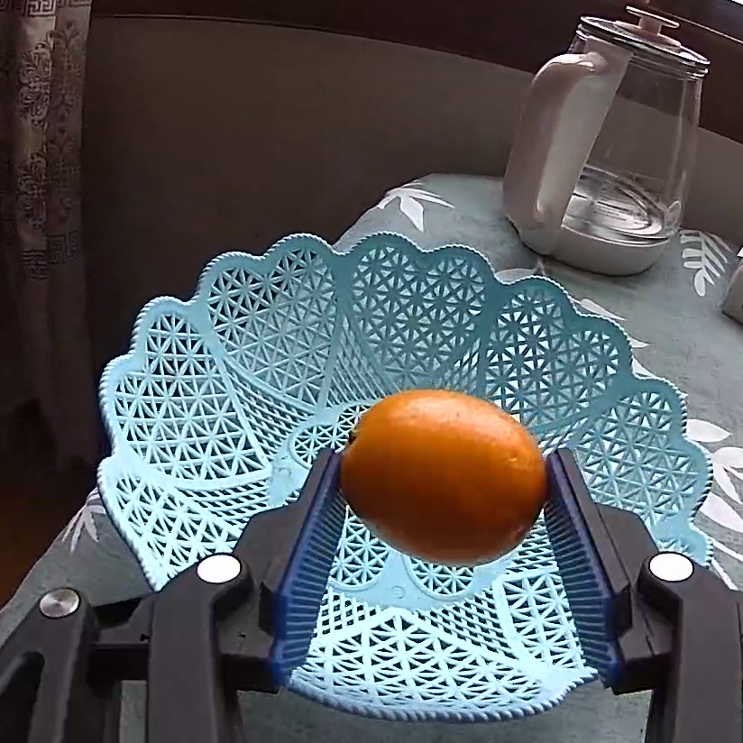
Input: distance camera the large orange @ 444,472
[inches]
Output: 4.1 in.
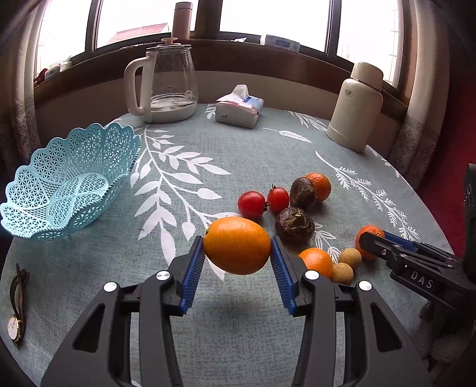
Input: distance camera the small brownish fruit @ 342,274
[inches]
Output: 5.1 in.
